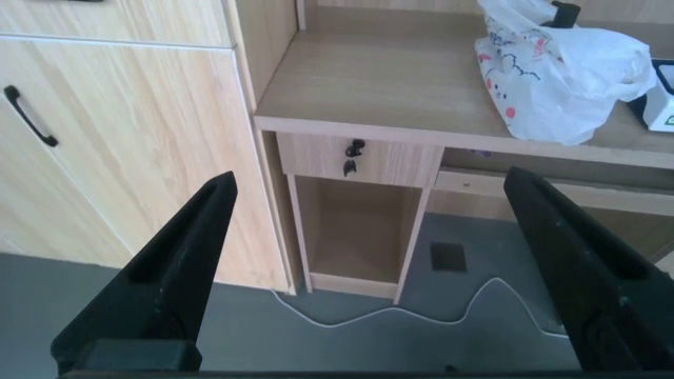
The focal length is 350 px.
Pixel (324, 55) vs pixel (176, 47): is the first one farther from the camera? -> Yep.
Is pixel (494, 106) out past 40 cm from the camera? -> Yep.
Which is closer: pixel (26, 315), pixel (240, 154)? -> Pixel (240, 154).
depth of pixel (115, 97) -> Approximately 55.2 cm.
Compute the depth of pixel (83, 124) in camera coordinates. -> Approximately 60.7 cm.
